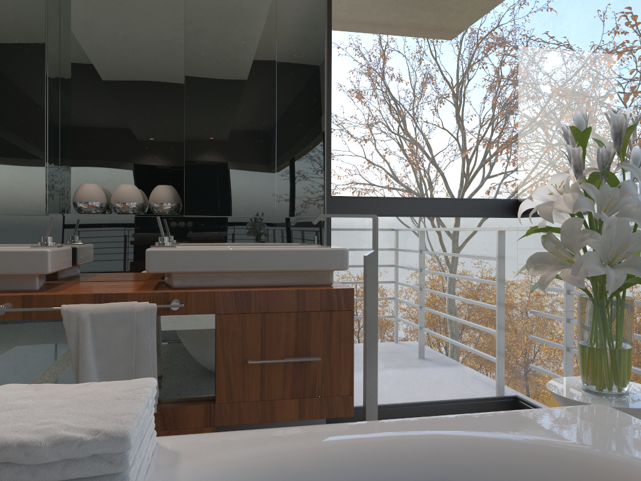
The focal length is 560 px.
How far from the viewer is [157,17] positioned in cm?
257

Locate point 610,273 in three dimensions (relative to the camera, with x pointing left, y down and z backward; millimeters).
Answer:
(-719, 95, -1375)

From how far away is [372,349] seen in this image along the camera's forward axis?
2.28 m

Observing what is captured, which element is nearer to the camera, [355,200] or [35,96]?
[35,96]

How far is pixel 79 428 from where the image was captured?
2.63 ft

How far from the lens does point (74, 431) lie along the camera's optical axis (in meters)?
0.79

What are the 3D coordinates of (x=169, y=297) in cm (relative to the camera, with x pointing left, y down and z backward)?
(53, 22, -193)

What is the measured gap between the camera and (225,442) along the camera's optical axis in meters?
1.09

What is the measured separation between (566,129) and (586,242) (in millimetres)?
384

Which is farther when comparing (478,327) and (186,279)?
(478,327)

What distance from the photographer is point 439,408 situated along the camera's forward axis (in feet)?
8.77

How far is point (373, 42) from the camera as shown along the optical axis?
5.19 meters

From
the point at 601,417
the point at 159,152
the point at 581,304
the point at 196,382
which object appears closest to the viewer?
the point at 601,417

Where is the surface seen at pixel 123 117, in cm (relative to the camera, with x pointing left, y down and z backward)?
(90, -54, -254)

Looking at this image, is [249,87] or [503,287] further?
[503,287]

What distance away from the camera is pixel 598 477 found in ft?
3.28

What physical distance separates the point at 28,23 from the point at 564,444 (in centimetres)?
237

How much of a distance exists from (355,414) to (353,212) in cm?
94

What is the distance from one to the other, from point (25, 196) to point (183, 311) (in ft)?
2.87

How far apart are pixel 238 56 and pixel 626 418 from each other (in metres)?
1.97

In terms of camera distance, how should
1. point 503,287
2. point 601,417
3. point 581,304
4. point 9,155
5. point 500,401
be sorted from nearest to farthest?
point 601,417
point 581,304
point 9,155
point 500,401
point 503,287

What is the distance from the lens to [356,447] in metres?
1.08

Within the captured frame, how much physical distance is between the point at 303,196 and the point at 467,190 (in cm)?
319
